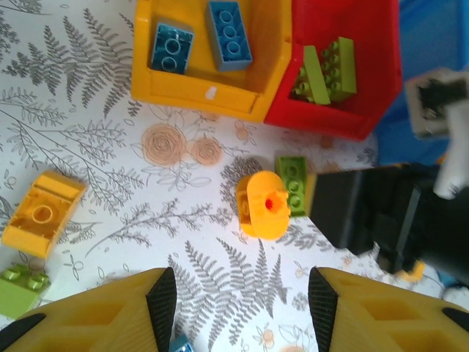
Would moving the blue lego located at column 225, row 27 a bit to the right, as the camera sees it, bring it sideways closer to the orange lego located at column 33, row 230? No.
Starting above the orange lego located at column 33, row 230, does the gripper need to move left in the image to reach the blue lego located at column 225, row 27? No.
If the picture were flipped upside down, would the blue lego located at column 225, row 27 be below the orange lego located at column 33, row 230? Yes.
